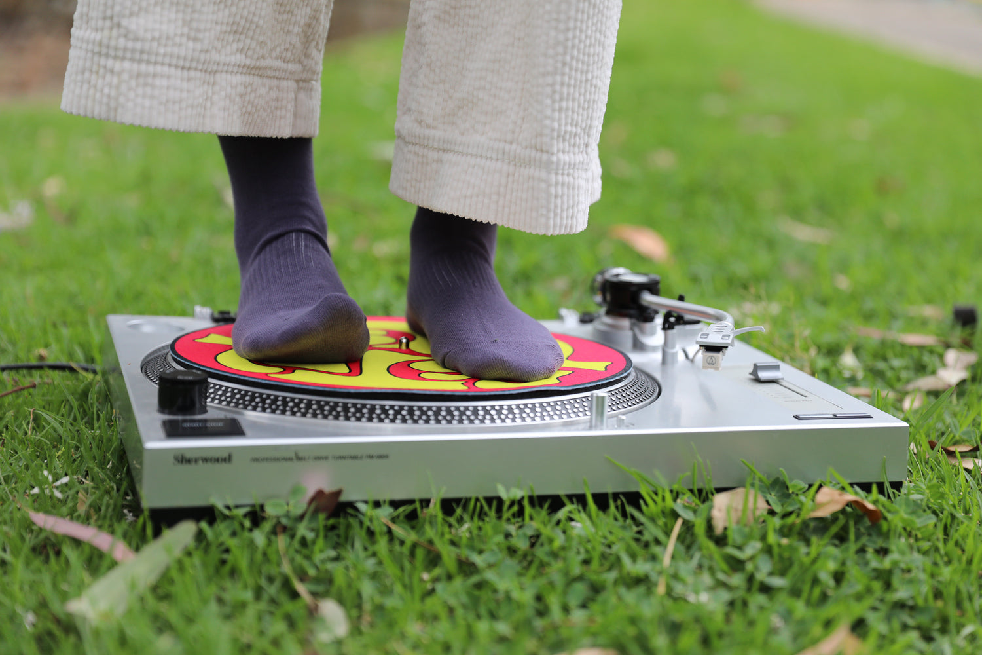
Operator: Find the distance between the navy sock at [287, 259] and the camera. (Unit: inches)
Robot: 36 in
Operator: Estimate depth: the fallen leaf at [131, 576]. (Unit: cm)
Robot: 70 cm
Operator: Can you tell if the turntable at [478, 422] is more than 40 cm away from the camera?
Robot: yep
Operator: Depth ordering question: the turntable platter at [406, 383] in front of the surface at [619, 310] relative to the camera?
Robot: yep
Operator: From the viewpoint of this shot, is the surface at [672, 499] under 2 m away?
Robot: yep
